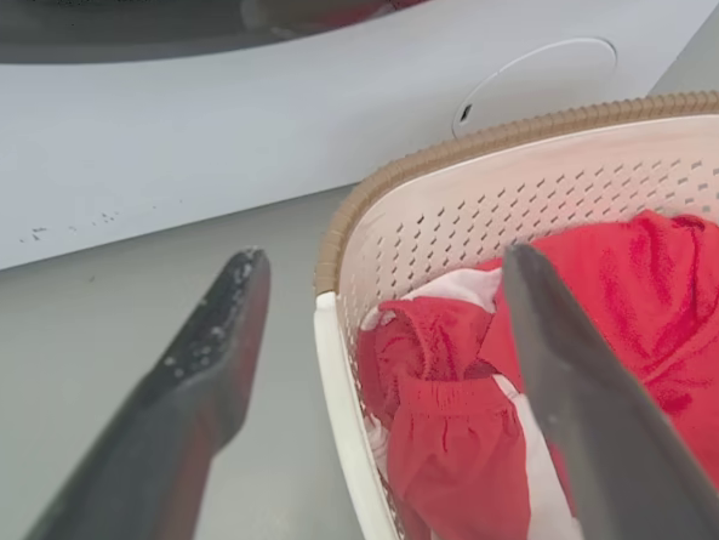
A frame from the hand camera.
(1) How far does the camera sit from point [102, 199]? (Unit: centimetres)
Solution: 36.2 centimetres, roughly.
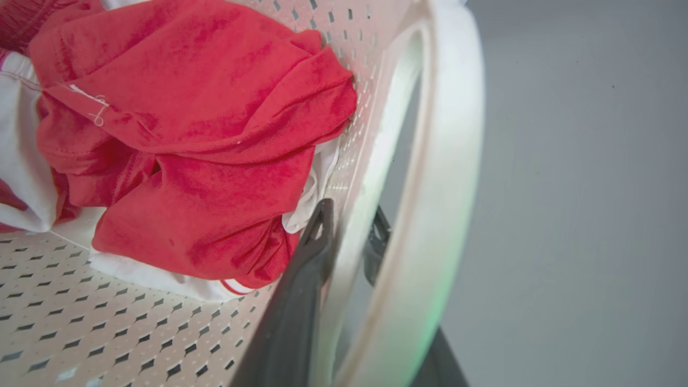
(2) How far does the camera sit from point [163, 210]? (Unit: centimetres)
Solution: 16.4 centimetres, roughly.
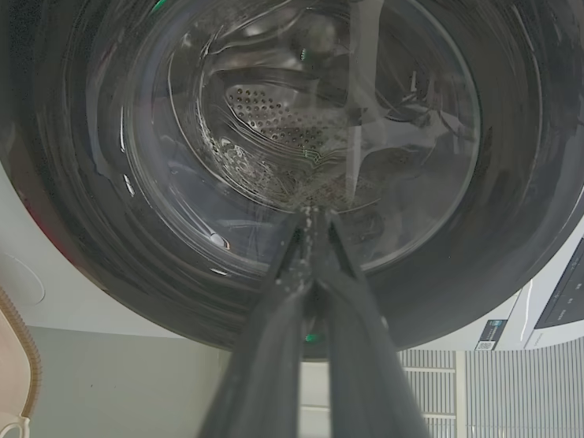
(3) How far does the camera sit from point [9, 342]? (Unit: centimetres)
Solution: 47.9 centimetres, roughly.
